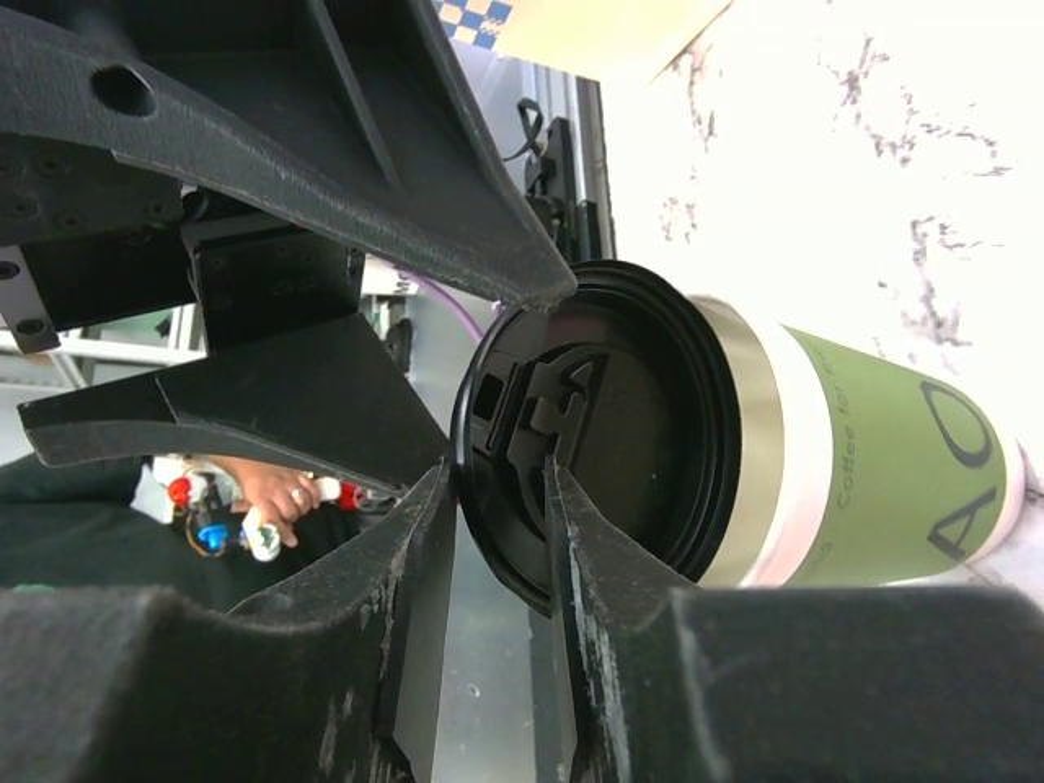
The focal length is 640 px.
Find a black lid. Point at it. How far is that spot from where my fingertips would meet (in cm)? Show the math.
Where the fingertips would meet: at (500, 479), depth ~ 14.9 cm
Black lid: at (610, 382), depth ~ 16.8 cm
Ahead = object depth - fingertip depth = 16.8 - 14.9 = 1.9 cm
Right of the fingertips ~ 2.8 cm
Down from the fingertips ~ -2.3 cm
Distance = sqrt(ahead**2 + right**2 + down**2) = sqrt(1.9**2 + 2.8**2 + (-2.3)**2) = 4.1 cm
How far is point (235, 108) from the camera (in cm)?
11.7
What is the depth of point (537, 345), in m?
0.16
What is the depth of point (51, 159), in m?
0.13
